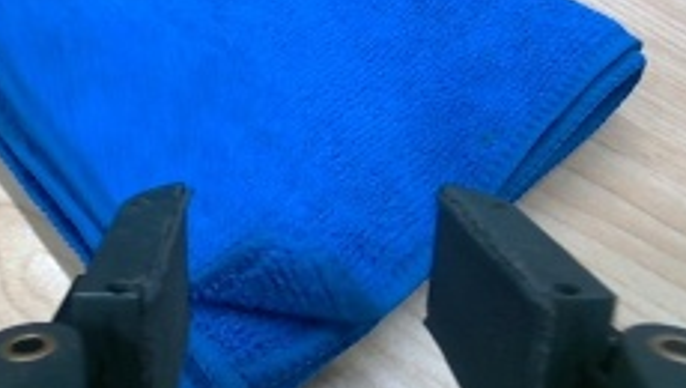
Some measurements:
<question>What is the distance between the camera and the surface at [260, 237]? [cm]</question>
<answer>Roughly 13.6 centimetres from the viewpoint.</answer>
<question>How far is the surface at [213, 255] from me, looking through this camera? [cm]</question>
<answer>Looks like 13.3 centimetres.</answer>
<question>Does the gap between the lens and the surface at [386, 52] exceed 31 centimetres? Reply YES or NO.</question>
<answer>NO</answer>
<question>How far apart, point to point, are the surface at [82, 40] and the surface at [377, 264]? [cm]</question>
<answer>They're about 10.2 centimetres apart.</answer>
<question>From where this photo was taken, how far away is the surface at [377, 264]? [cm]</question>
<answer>About 14.0 centimetres from the camera.</answer>
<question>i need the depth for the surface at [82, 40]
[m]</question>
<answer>Looks like 0.170 metres.</answer>
